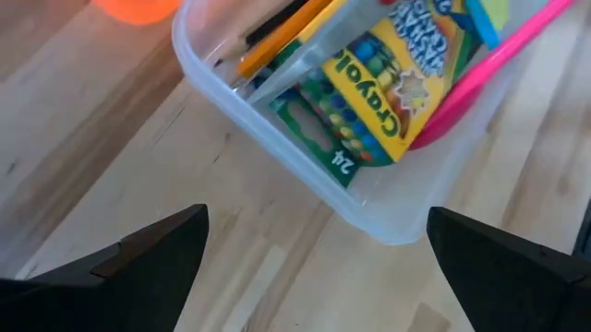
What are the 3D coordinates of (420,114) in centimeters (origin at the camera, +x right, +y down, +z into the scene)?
(6.0, -2.6, 14.6)

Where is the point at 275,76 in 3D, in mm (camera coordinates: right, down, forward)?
(-9, -38, 122)

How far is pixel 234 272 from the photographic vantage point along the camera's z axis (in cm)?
13.8

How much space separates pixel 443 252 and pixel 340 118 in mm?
70

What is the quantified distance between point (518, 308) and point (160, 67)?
0.15m

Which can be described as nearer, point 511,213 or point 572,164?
point 511,213

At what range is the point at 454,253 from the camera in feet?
0.30

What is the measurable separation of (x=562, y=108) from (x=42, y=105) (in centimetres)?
35.5

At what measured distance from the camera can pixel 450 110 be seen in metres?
0.16

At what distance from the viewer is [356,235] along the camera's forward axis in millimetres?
166

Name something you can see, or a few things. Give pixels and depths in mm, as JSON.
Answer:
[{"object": "crayon pack", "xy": [383, 88], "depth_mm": 135}]

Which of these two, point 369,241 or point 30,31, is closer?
point 30,31

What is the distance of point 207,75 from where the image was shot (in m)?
0.10

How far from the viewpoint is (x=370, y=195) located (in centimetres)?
16.3

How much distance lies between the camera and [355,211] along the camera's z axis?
5.51 inches

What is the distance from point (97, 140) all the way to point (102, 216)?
0.03 metres

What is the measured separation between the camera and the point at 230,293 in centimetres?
13.7

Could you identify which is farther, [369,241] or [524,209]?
[524,209]
